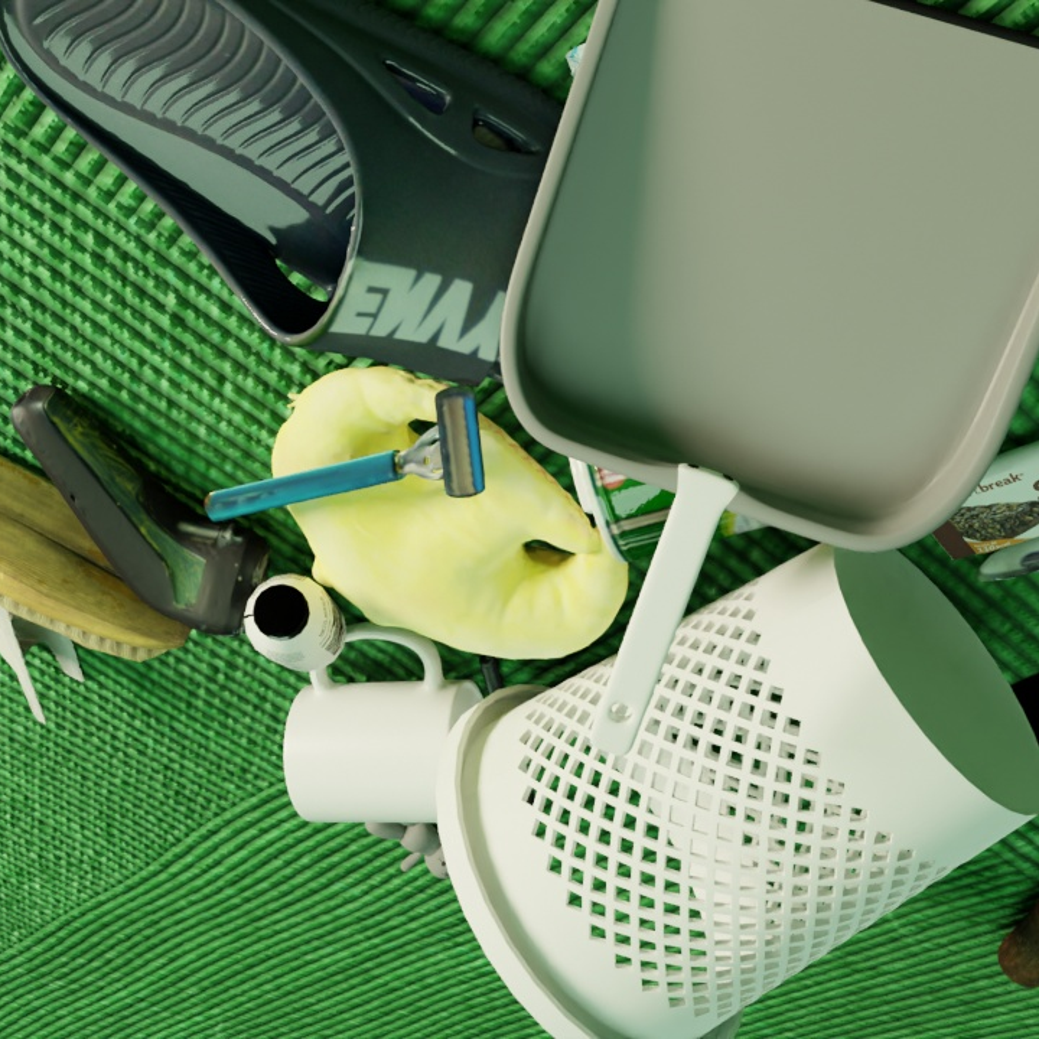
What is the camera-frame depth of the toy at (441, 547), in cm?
57.9
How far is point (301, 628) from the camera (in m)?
0.602
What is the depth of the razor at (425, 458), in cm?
53.1
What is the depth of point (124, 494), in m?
0.598
